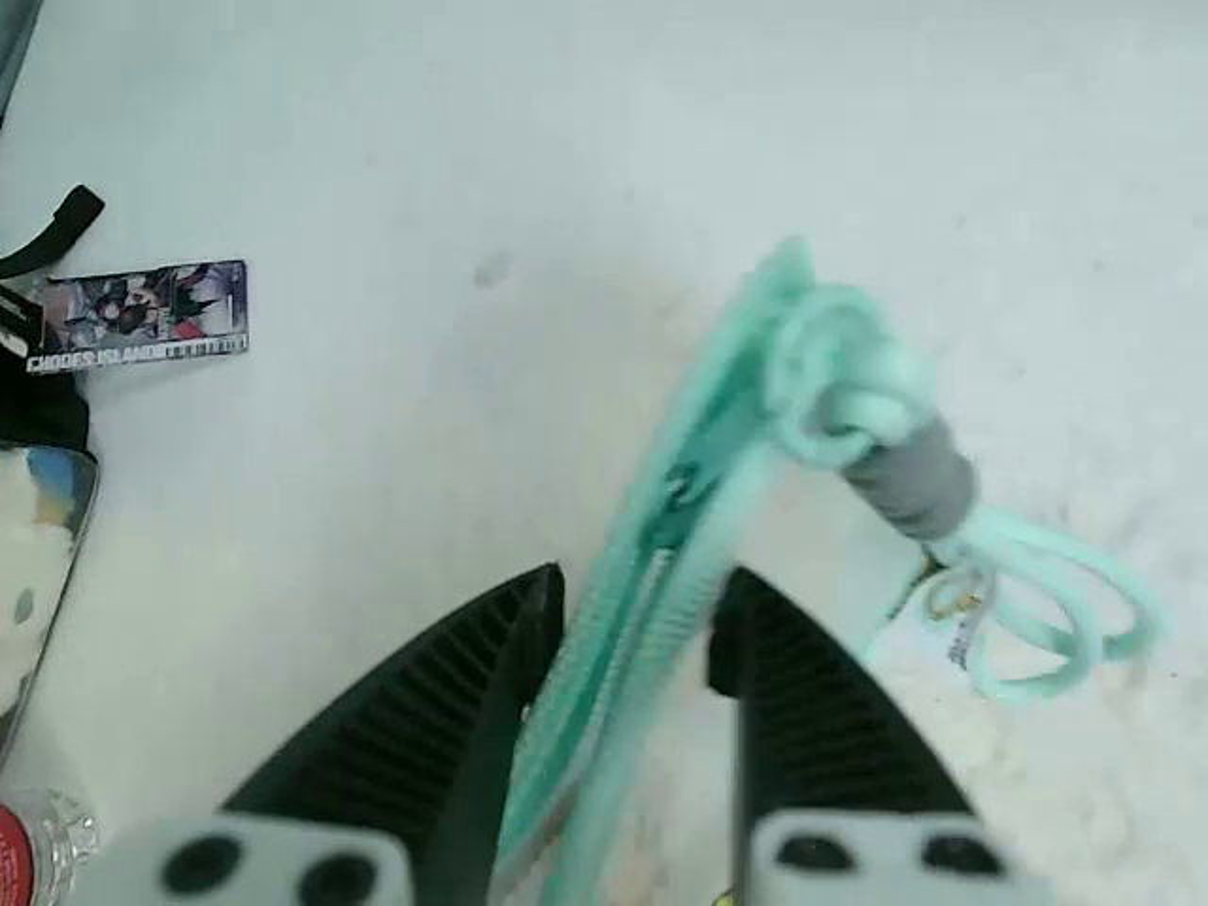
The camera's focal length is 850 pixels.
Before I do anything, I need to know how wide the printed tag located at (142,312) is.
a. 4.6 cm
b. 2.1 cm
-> a
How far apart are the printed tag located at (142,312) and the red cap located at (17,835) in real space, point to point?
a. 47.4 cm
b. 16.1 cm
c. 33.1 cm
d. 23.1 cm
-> d
